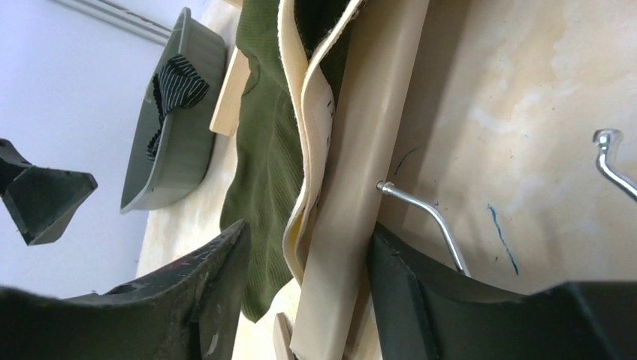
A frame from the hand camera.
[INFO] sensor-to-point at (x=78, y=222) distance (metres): 0.673
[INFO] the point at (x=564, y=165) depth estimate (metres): 0.098
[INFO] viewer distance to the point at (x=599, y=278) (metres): 0.087
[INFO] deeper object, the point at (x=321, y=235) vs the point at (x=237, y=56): point at (x=237, y=56)
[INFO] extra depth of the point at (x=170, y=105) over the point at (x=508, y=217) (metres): 0.234
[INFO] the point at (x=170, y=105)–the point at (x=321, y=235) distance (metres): 0.280
